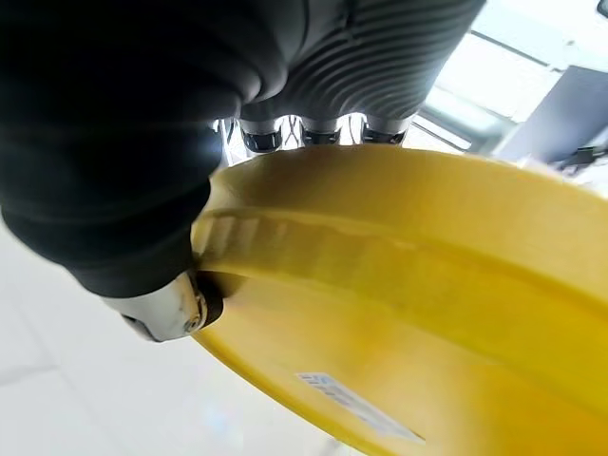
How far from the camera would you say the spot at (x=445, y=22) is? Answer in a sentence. In camera coordinates, the spot at (x=445, y=22) has a depth of 0.059 m.
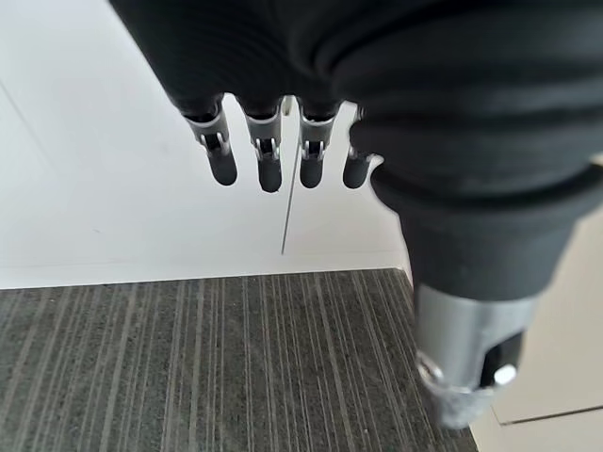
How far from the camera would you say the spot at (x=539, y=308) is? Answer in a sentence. In camera coordinates, the spot at (x=539, y=308) has a depth of 0.485 m.
